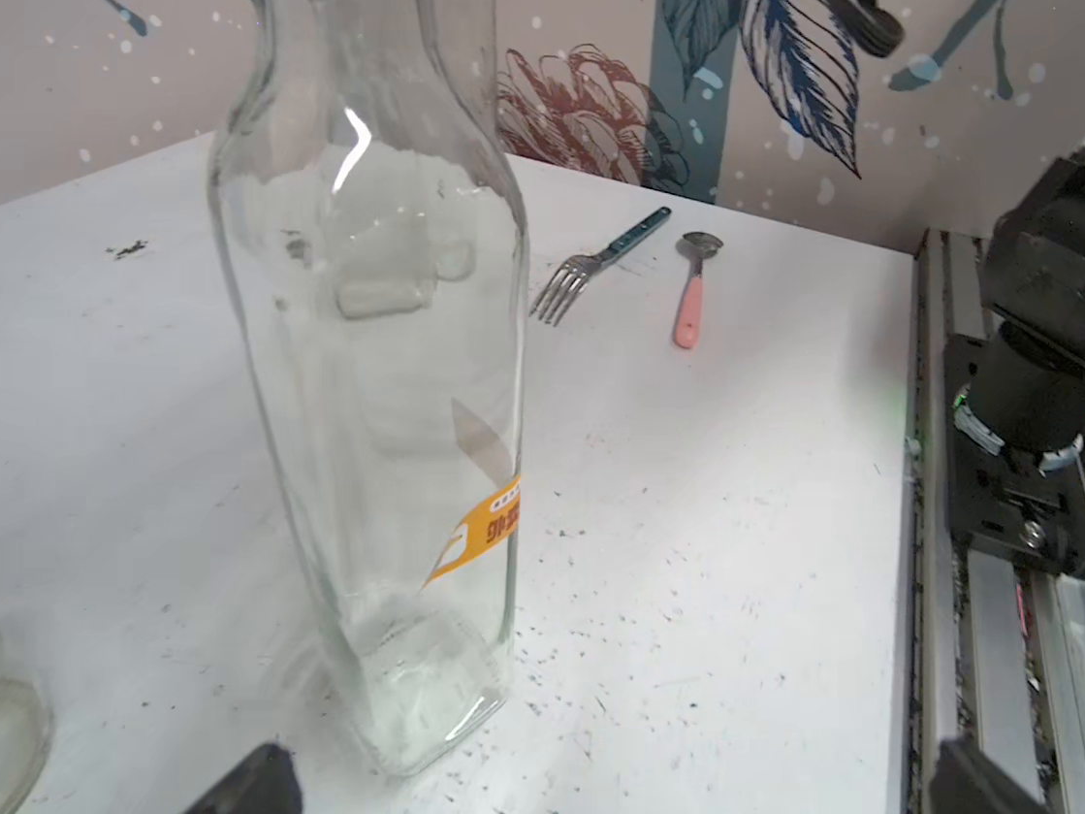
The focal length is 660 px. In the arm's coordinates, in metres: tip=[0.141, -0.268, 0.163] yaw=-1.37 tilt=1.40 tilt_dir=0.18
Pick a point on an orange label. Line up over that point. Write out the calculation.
Orange label: at (489, 530)
Spot straight below the gripper: below the image
Error right in the image ≈ -0.029 m
Error up in the image ≈ 0.076 m
Image right, in the arm's axes = (cos(yaw), sin(yaw)) = (cos(-1.37), sin(-1.37)) = (0.199, -0.980)
Image up, in the arm's axes = (-sin(yaw), cos(yaw)) = (0.980, 0.199)
Move = error right · image right + error up · image up = -0.029 · (0.199, -0.980) + 0.076 · (0.980, 0.199) = (0.069, 0.044) m
New position = tip + move = (0.141, -0.268) + (0.069, 0.044) = (0.210, -0.224) m
Length of the move = √(0.069² + 0.044²) = 0.082 m
Lined up before the move (within 0.02 m)? 0.082 ≥ 0.02, so no
